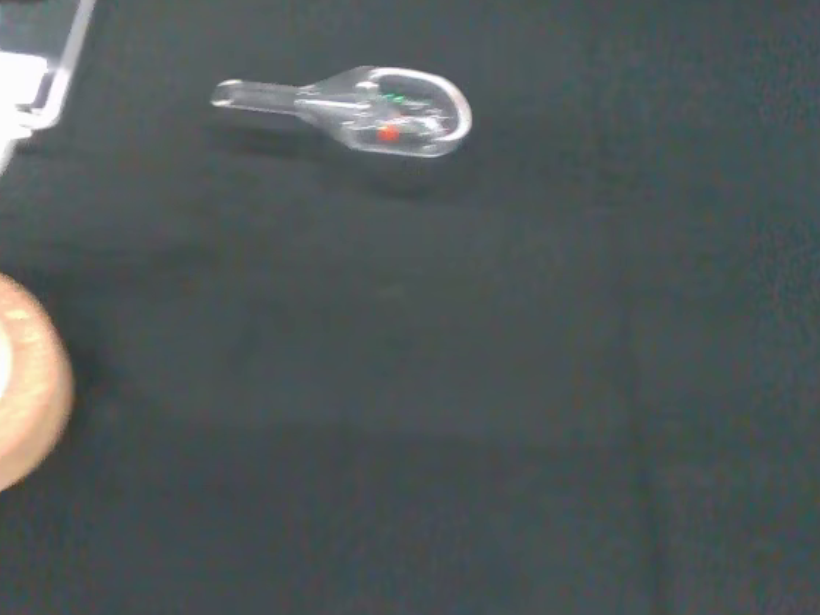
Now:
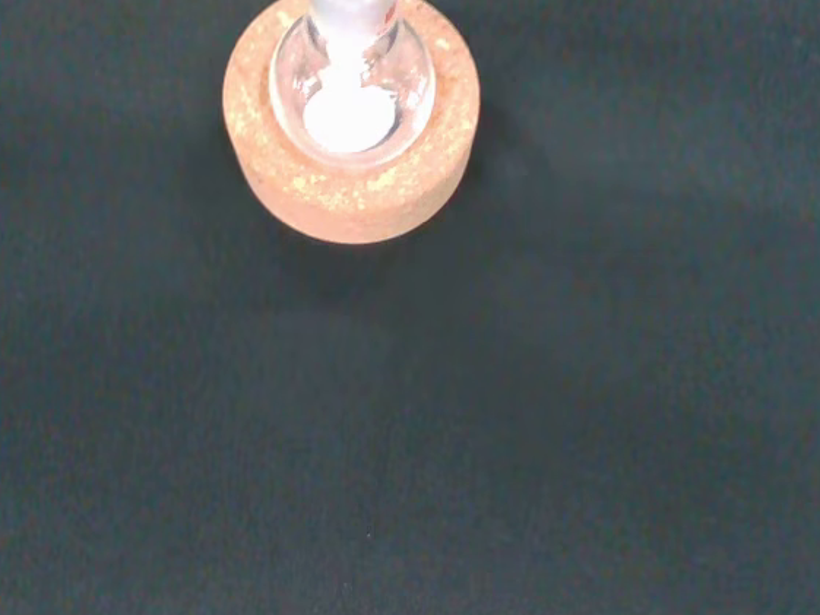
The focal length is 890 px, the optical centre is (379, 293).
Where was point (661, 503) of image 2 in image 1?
out of view
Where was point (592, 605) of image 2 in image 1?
out of view
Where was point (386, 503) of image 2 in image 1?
out of view
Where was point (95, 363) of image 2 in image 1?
out of view
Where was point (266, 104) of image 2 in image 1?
out of view
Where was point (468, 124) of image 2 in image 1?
[43, 387]
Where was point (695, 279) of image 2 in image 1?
[282, 500]
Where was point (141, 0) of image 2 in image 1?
out of view
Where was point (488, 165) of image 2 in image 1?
[88, 413]
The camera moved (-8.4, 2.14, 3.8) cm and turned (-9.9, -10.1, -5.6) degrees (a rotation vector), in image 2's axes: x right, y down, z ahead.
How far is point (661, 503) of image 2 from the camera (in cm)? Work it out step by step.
Same point in image 1: out of view, so can't triangulate
Estimated depth ≈ 27.1 cm
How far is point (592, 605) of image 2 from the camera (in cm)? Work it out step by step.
Same point in image 1: out of view, so can't triangulate
Estimated depth ≈ 26.3 cm
